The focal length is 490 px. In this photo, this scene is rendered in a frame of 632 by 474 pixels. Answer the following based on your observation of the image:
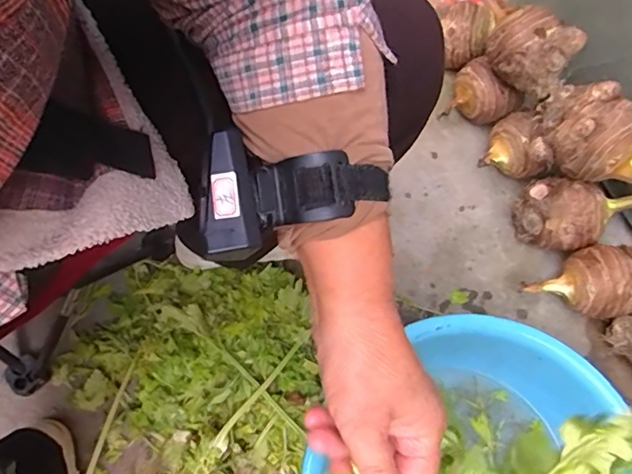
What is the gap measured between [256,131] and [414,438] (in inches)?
7.50

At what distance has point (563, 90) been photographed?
64.2 cm

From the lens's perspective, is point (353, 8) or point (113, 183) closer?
point (353, 8)

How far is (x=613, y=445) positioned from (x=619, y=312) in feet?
1.302

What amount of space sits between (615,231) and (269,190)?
0.687 meters

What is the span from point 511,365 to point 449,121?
0.394 m

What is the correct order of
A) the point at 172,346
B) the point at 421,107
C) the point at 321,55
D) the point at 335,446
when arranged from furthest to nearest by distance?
the point at 172,346, the point at 421,107, the point at 335,446, the point at 321,55

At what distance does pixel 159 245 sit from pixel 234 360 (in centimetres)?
20.5

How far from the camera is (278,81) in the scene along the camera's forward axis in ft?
0.861

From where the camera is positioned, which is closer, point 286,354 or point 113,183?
point 113,183

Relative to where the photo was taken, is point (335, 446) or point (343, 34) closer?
point (343, 34)

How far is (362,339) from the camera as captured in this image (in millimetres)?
260

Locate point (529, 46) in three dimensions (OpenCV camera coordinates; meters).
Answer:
(0.270, -0.241, 0.625)

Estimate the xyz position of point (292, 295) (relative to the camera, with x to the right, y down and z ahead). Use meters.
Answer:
(-0.031, 0.078, 0.660)

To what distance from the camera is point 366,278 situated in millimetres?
264

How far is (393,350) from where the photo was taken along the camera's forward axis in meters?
0.261

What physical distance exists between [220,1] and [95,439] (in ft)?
1.873

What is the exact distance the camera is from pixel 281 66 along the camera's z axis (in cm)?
26.0

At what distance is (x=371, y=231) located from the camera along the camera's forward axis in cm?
26.9

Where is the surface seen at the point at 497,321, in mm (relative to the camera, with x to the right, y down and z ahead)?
(213, 100, 580)

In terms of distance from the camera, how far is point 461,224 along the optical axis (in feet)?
2.455

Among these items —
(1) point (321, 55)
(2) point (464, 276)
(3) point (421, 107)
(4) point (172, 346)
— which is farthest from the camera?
(2) point (464, 276)

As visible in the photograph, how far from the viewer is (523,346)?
58.4 centimetres
